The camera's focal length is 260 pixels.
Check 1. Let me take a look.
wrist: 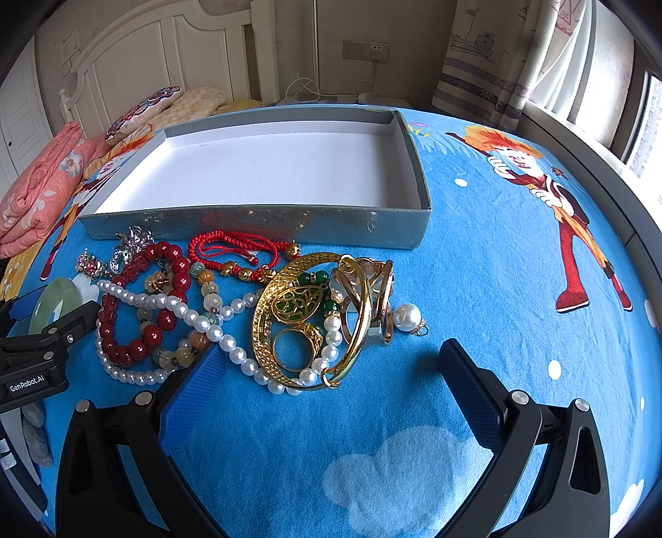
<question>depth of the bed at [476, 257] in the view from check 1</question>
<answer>14.8 cm</answer>
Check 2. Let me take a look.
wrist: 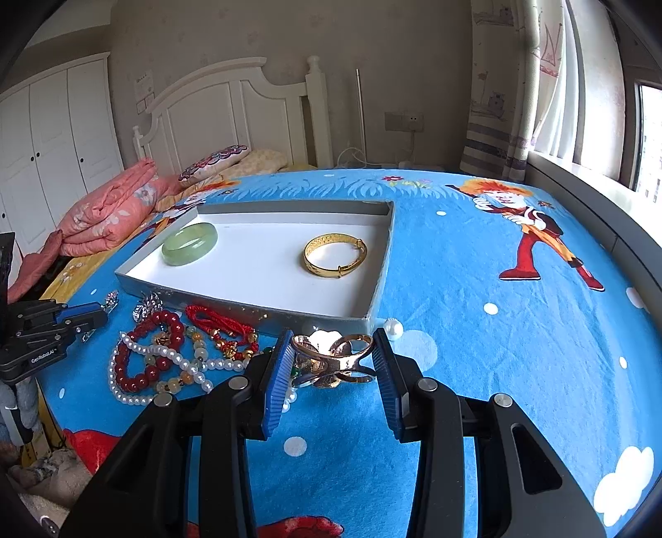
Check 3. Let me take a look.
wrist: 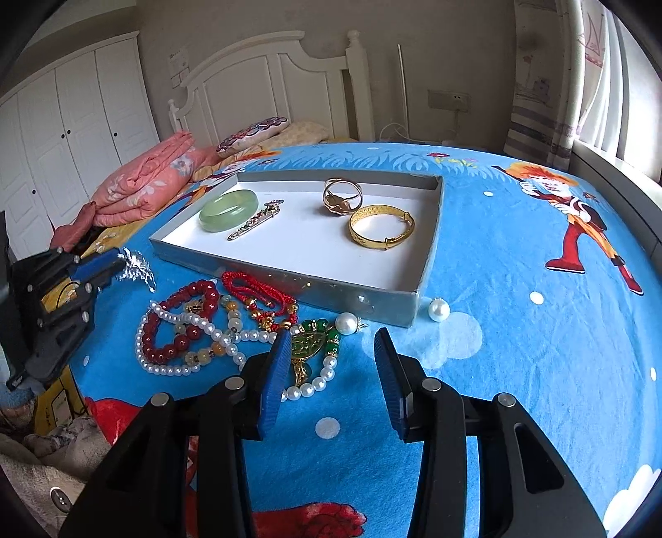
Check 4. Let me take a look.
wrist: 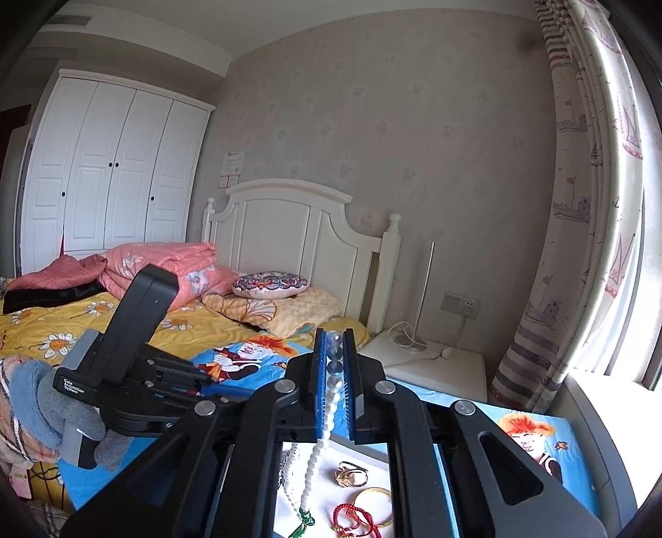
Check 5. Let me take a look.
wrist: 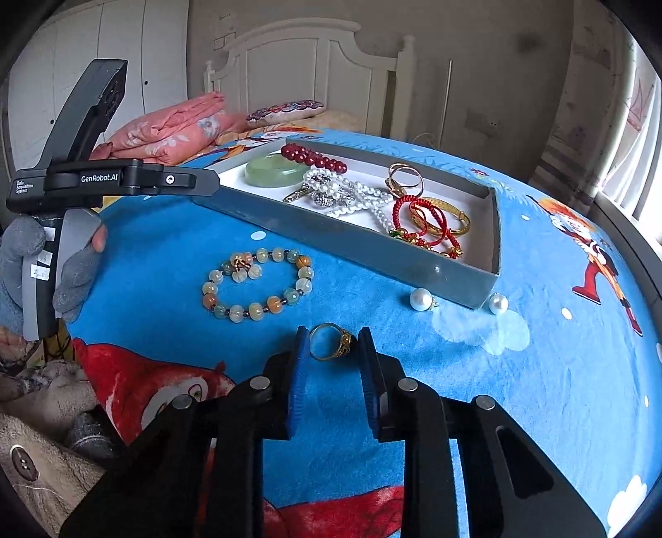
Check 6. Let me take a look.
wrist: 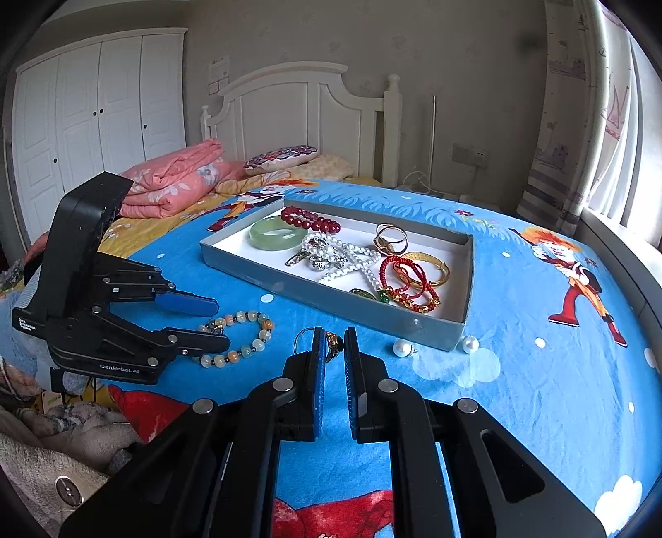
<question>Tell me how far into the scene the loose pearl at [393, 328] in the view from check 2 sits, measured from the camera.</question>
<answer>15.9 cm</answer>
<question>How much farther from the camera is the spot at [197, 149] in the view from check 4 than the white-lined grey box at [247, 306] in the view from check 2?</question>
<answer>180.5 cm</answer>
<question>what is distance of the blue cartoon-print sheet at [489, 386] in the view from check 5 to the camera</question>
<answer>10.9 cm</answer>
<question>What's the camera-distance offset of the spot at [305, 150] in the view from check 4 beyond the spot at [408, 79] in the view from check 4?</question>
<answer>34.9 cm</answer>
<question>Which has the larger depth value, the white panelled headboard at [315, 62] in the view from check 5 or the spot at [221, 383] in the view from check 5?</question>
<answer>the white panelled headboard at [315, 62] in the view from check 5</answer>
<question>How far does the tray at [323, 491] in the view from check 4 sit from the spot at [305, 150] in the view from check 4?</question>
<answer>159.4 cm</answer>
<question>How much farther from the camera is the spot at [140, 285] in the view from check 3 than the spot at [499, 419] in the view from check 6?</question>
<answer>10.5 cm</answer>
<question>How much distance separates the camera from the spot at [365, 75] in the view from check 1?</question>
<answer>77.7 cm</answer>
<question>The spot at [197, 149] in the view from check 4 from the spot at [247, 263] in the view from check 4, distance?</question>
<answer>135.0 cm</answer>
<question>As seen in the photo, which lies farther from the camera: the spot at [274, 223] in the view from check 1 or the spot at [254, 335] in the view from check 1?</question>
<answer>the spot at [274, 223] in the view from check 1</answer>
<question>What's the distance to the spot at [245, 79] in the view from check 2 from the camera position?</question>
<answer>96.3 cm</answer>
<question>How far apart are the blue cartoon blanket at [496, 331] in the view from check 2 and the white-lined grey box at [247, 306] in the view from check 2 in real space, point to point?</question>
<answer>17.6 cm</answer>
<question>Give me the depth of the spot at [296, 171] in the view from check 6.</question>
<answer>104.0 cm</answer>
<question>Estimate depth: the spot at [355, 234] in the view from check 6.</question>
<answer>34.9 cm</answer>
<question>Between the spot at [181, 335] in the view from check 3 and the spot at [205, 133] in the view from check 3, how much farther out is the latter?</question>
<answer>128.0 cm</answer>
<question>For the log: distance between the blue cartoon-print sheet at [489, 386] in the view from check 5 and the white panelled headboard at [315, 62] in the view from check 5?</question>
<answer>147.6 cm</answer>
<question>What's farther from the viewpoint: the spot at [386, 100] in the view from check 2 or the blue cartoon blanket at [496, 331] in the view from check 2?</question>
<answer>the spot at [386, 100] in the view from check 2</answer>
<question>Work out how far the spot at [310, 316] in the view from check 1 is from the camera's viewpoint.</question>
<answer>11.7 cm</answer>
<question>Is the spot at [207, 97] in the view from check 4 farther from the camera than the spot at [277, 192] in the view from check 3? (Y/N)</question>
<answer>Y</answer>
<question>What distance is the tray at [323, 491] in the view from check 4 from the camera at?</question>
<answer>22.3 cm</answer>
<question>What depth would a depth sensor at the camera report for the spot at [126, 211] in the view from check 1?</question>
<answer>13.4 cm</answer>
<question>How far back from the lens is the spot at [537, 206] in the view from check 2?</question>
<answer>31.7 cm</answer>
